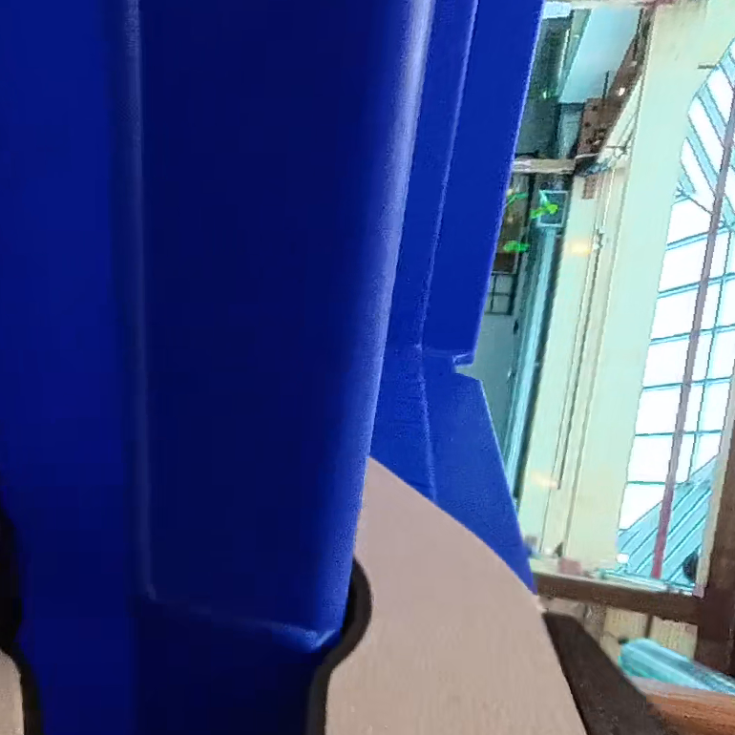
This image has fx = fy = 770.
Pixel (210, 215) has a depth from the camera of 7.1 cm.
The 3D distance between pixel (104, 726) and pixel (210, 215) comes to 7.6 cm.
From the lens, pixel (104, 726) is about 10.1 cm away.
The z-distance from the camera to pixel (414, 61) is 6.9 cm.
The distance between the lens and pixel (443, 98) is 34.3 cm.
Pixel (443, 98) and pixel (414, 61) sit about 28.6 cm from each other.
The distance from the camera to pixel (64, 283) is 7.8 cm.
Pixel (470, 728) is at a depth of 7.7 cm.
